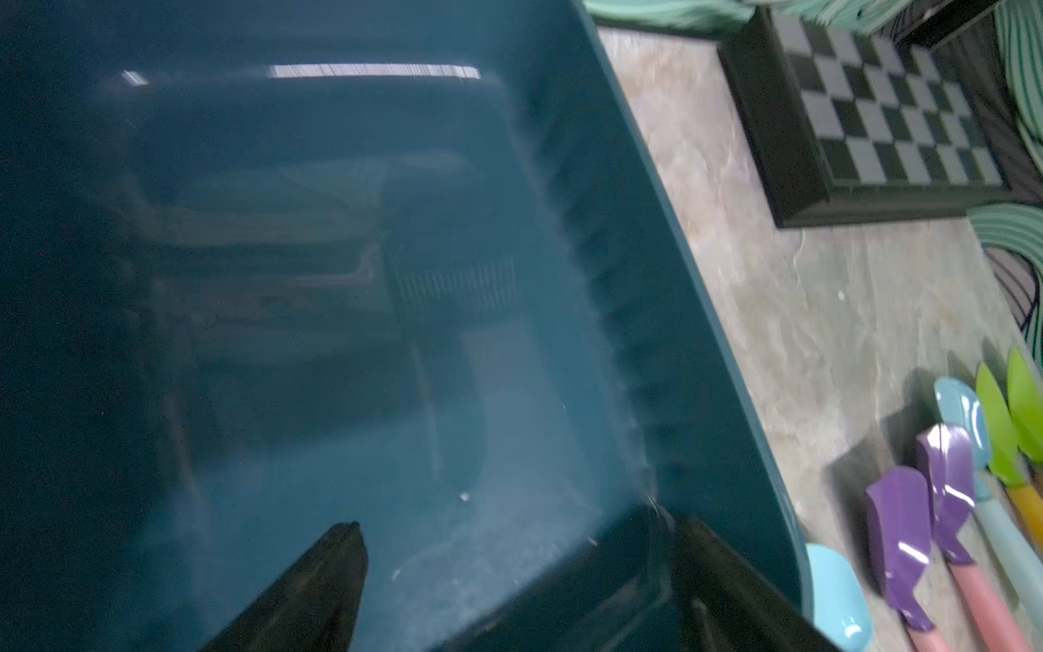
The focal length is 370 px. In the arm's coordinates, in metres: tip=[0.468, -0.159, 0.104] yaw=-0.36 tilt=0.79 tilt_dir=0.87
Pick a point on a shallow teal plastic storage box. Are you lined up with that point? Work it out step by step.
Shallow teal plastic storage box: at (360, 302)
Spot straight below the gripper: (457, 490)
Offset right in the image ≈ -0.052 m
Offset up in the image ≈ 0.084 m
Image right, in the arm's axes = (cos(yaw), sin(yaw)) = (cos(-0.36), sin(-0.36)) = (0.936, -0.352)
Image up, in the arm's axes = (-sin(yaw), cos(yaw)) = (0.352, 0.936)
Move = offset right · image right + offset up · image up = -0.052 · (0.936, -0.352) + 0.084 · (0.352, 0.936) = (-0.019, 0.097) m
Goal = tip + move = (0.468, -0.159) + (-0.019, 0.097) = (0.449, -0.062) m
Length of the move = √((-0.019)² + 0.097²) = 0.099 m
Lined up (within 0.02 m)? 0.099 ≥ 0.02, so no
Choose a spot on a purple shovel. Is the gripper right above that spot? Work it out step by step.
Purple shovel: at (943, 444)
Spot straight below the gripper: (457, 490)
Offset right in the image ≈ 0.397 m
Offset up in the image ≈ 0.016 m
Image right, in the arm's axes = (cos(yaw), sin(yaw)) = (cos(-0.36), sin(-0.36)) = (0.936, -0.352)
Image up, in the arm's axes = (-sin(yaw), cos(yaw)) = (0.352, 0.936)
Move = offset right · image right + offset up · image up = 0.397 · (0.936, -0.352) + 0.016 · (0.352, 0.936) = (0.377, -0.125) m
Goal = tip + move = (0.468, -0.159) + (0.377, -0.125) = (0.845, -0.284) m
Length of the move = √(0.377² + (-0.125)²) = 0.397 m
Lined up (within 0.02 m)? 0.397 ≥ 0.02, so no
